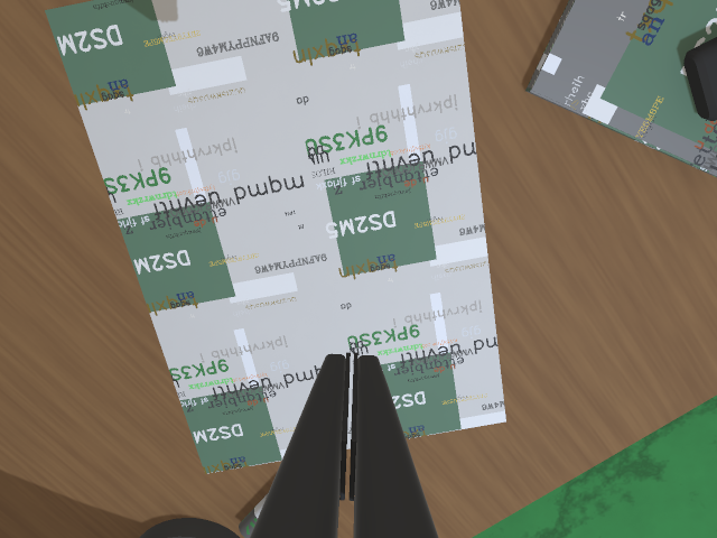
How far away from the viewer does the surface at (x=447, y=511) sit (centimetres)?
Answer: Around 40.6 cm
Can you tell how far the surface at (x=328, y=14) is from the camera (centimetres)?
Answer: Around 29.1 cm
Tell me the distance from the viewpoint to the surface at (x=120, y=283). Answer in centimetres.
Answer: Around 33.8 cm
